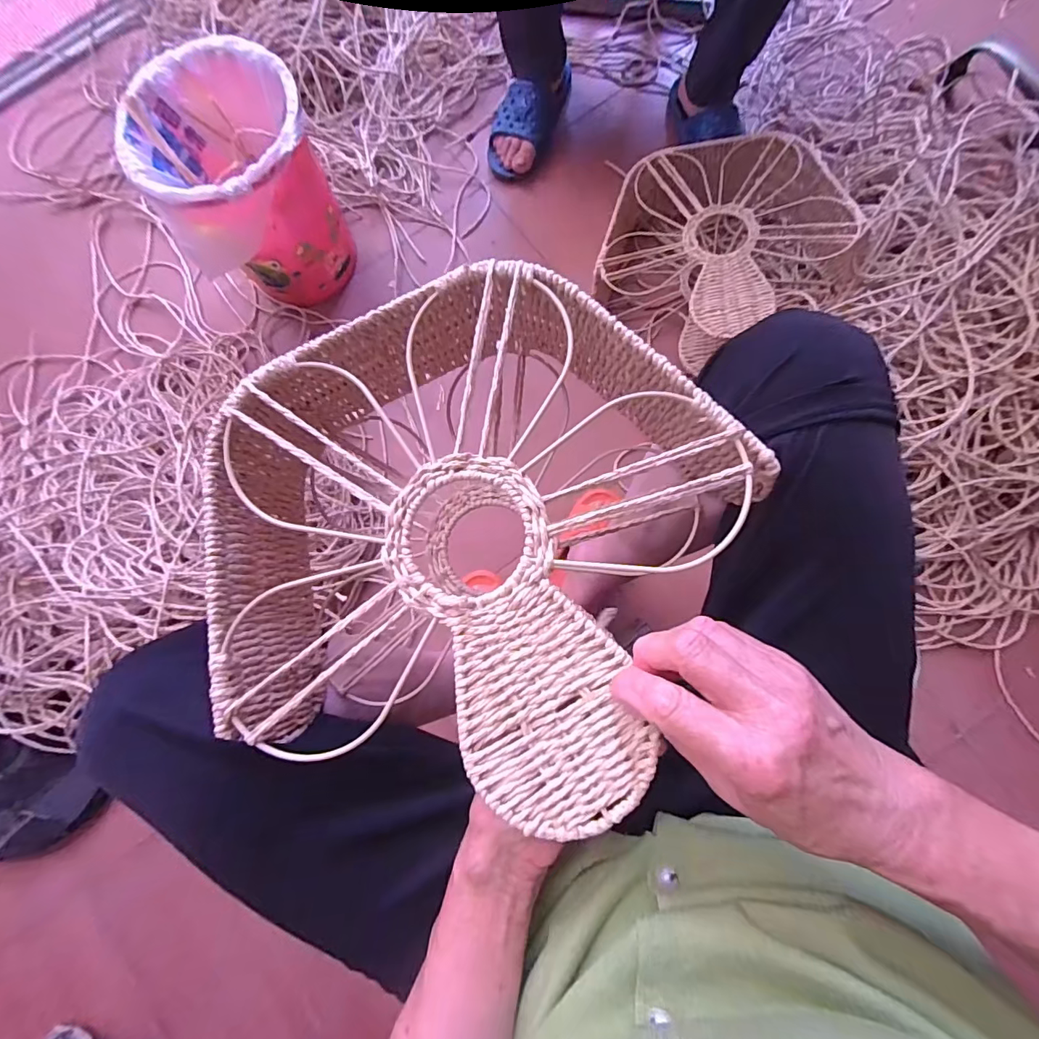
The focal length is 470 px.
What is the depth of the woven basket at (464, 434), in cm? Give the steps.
Opposite edges: (490, 259), (290, 743)
Physical span ≈ 38.2 cm
Span in pixels = sqrt((490 - 290)^2 + (743 - 259)^2) = 524 px
Distance from the camera = focal length * physical span / span in pixels = 470 * 38.2 / 524 = 34.3 cm
